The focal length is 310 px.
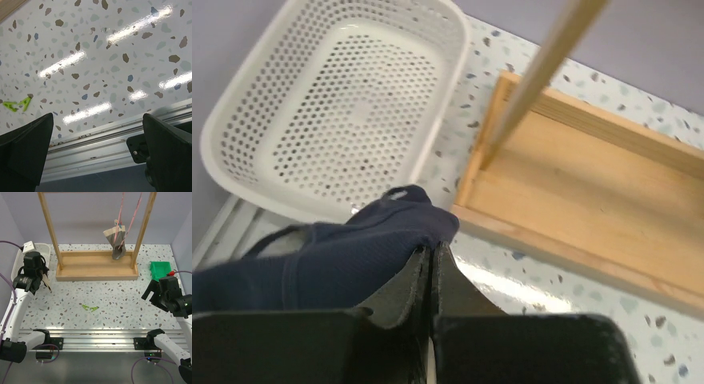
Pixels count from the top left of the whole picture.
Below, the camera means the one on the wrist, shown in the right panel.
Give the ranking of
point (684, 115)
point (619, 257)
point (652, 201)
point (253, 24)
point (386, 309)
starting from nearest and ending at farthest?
point (386, 309)
point (253, 24)
point (619, 257)
point (652, 201)
point (684, 115)

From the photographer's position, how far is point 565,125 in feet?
1.654

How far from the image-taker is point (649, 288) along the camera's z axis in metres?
0.400

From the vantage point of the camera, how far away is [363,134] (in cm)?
45.4

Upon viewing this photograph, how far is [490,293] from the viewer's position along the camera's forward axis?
1.377 ft

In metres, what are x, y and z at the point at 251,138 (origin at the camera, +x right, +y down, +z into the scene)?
(-0.263, -0.074, 0.403)

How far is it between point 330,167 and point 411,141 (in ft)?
0.391

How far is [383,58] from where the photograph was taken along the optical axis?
49.2 centimetres

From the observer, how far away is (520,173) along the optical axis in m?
0.469

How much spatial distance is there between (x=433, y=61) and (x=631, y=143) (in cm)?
34.2

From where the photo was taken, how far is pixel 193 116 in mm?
344

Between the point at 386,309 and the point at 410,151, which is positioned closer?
the point at 386,309

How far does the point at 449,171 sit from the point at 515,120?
0.154 metres

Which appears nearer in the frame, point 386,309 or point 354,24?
point 386,309

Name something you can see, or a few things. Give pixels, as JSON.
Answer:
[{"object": "dark navy briefs", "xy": [336, 256]}]

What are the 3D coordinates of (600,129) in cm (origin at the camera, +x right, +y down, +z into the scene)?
(23.2, -10.2, 48.9)

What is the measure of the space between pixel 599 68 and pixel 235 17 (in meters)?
0.548

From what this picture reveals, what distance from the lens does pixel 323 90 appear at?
461 millimetres
